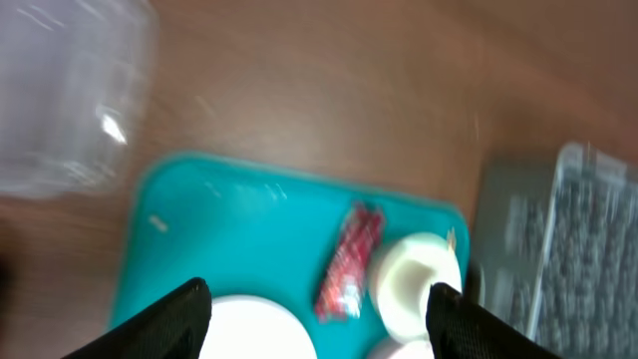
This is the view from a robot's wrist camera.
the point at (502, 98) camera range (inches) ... 18.8
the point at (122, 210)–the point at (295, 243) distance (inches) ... 7.0
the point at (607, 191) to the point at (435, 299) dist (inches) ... 22.8
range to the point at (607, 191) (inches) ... 19.5
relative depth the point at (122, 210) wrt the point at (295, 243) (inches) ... -2.4
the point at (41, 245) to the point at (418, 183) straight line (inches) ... 16.0
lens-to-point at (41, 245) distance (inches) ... 11.2
